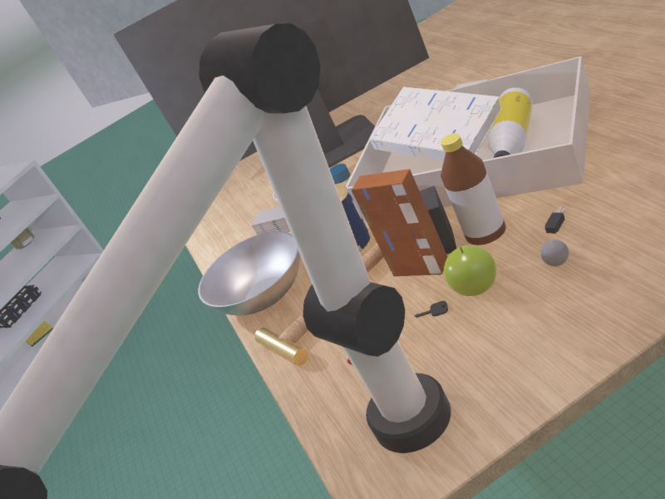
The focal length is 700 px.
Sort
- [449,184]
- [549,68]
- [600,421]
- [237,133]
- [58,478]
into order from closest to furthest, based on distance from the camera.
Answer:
[237,133] < [449,184] < [549,68] < [600,421] < [58,478]

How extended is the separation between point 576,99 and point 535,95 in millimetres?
191

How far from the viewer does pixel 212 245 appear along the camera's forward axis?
4.832 ft

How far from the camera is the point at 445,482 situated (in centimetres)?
78.1

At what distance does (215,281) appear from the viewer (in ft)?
4.14

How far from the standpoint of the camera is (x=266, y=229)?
1390mm

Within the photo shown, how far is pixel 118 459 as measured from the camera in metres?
2.18

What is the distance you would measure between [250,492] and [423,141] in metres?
1.10

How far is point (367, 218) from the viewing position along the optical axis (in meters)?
1.05

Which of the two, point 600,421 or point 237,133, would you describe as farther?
point 600,421

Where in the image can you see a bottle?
[470, 193]

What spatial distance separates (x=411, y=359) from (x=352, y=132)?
76.9 centimetres

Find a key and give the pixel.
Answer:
(435, 309)

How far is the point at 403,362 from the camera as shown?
79.9 centimetres

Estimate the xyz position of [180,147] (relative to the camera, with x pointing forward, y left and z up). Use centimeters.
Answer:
(61.8, 13.5, 9.0)

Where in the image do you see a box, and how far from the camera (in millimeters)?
[401,223], 1033 millimeters

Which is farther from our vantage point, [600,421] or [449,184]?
[600,421]

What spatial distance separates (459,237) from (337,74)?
0.57 m

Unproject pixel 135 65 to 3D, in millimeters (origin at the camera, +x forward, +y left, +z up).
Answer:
(1403, 398, 371)

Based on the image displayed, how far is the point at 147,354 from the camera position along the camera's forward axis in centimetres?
258.6

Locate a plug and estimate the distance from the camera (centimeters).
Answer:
[555,220], 103.6 centimeters
